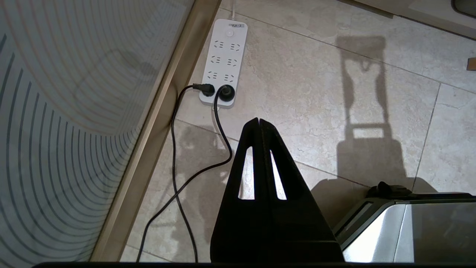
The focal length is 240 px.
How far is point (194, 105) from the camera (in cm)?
62.0
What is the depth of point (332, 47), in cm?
64.4
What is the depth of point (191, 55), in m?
0.603
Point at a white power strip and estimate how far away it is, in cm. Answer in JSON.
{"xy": [230, 30], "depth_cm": 61.5}
